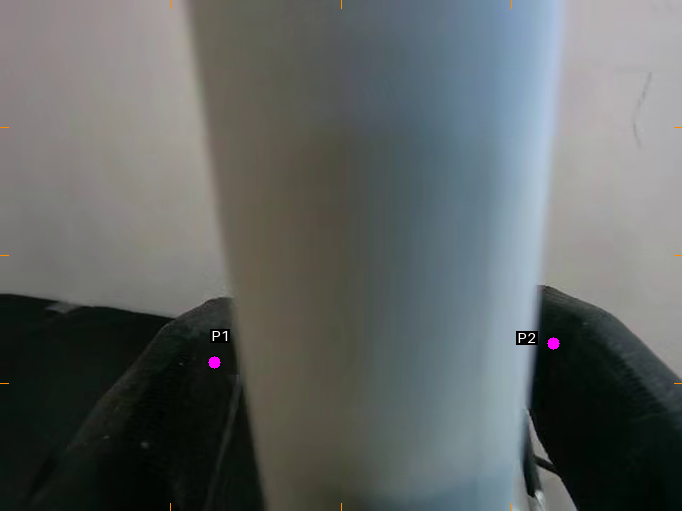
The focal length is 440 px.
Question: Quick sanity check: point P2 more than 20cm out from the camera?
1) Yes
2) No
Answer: 2

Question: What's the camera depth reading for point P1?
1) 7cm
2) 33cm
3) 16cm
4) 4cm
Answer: 1

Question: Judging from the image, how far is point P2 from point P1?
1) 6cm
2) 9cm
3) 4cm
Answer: 1

